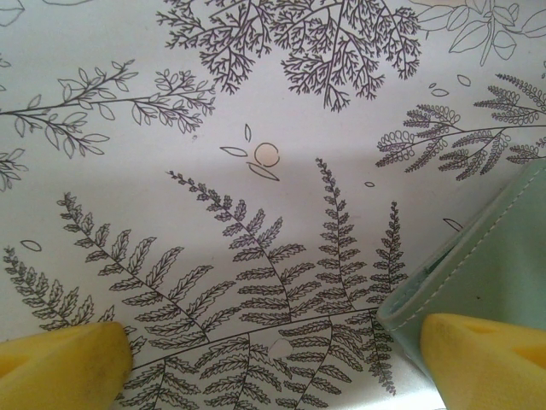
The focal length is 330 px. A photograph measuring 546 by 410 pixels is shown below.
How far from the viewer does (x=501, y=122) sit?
0.113 m

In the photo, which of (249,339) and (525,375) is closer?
(525,375)

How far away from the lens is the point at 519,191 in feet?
0.326

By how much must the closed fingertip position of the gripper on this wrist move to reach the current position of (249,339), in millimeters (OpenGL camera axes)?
(-10, -5, -4)

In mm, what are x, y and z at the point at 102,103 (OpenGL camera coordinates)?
(-47, 28, -90)

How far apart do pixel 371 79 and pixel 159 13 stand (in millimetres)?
66

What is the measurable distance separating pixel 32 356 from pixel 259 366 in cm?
5.8

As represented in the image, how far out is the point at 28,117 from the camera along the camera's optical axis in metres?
0.087

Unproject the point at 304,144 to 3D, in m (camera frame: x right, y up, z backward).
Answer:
(0.009, 0.018, -0.101)

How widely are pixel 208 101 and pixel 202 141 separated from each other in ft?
0.039

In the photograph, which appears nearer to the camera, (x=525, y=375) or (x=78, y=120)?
(x=525, y=375)

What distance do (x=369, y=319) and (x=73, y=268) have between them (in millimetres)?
88

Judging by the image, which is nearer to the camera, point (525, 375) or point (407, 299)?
point (525, 375)

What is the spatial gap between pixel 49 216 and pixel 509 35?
15.6 centimetres

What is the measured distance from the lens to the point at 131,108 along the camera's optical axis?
0.092 metres

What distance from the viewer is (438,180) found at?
0.358 feet

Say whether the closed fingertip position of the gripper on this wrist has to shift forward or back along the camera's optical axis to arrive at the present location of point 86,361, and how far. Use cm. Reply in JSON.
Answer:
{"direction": "back", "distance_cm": 2.0}

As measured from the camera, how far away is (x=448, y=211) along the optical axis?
0.110 metres

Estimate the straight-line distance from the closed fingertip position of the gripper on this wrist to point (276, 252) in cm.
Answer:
2.1

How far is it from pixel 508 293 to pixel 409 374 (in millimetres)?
40

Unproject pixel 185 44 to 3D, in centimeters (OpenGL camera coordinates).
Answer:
(-2.6, 4.6, -9.4)

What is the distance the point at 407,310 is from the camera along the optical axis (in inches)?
3.69

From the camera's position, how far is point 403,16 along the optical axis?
0.107 metres

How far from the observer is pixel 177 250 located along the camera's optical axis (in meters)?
0.094

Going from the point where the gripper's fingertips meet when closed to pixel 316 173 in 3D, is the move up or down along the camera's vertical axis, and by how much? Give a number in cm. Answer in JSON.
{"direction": "up", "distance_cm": 4.4}
